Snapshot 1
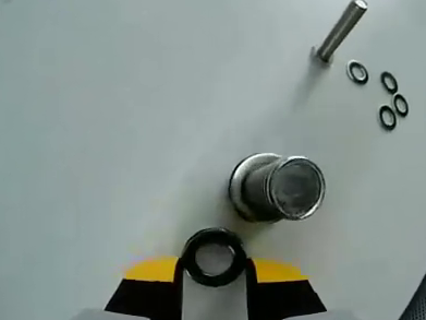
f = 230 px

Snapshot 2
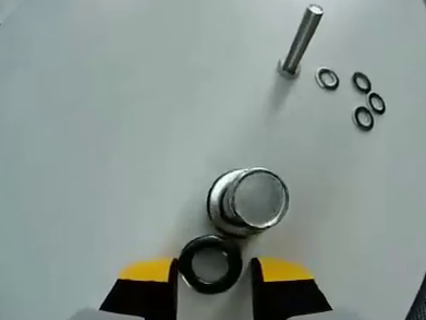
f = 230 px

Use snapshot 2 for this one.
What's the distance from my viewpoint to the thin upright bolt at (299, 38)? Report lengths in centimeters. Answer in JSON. {"result_cm": 11.5}
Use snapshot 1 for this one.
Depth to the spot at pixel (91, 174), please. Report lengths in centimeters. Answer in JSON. {"result_cm": 13.9}
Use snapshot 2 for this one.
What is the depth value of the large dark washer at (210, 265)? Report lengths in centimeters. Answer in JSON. {"result_cm": 12.6}
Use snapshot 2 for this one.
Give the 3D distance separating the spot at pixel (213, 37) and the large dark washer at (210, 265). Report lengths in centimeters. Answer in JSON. {"result_cm": 16.4}
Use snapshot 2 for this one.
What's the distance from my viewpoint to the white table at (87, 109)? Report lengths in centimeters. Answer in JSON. {"result_cm": 15.5}
